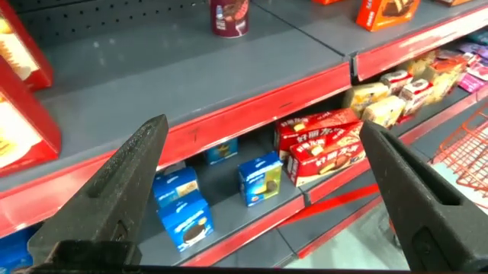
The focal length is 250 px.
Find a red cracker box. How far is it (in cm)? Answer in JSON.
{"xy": [297, 129], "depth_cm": 67.9}
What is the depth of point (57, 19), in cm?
40.3
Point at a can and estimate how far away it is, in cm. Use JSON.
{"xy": [229, 20], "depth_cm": 40.0}
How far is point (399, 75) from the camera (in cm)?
78.7
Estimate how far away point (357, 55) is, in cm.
38.0
